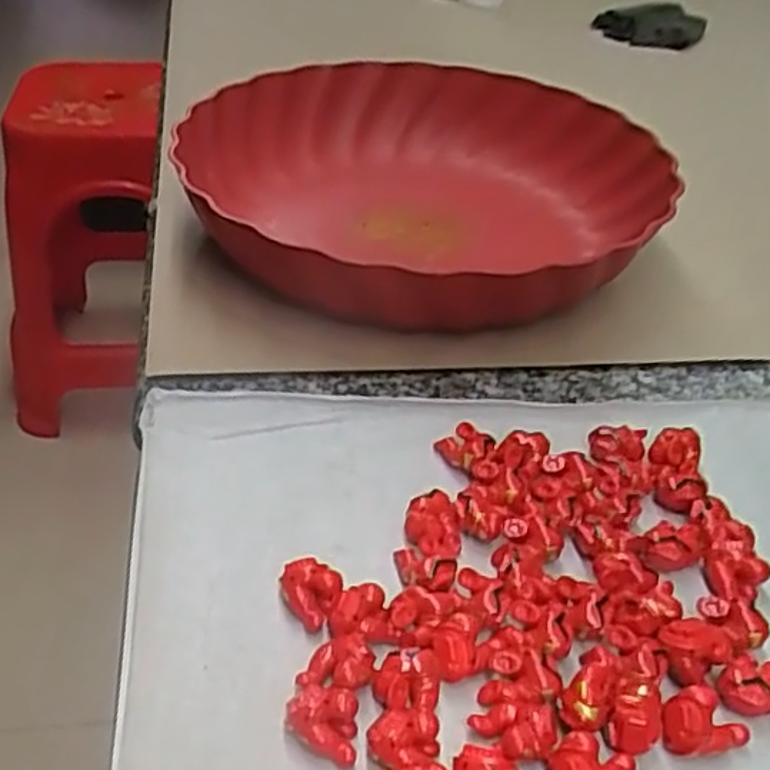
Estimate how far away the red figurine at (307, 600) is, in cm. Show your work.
Opposite edges: (337, 571), (305, 630)
Real size ≈ 2.2 cm
Size in pixels = sqrt((337 - 305)^2 + (630 - 571)^2) = 67 px
Focal length ≈ 870 px
Distance from the camera = focal length * real size / size in pixels = 870 * 2.2 / 67 = 28.6 cm
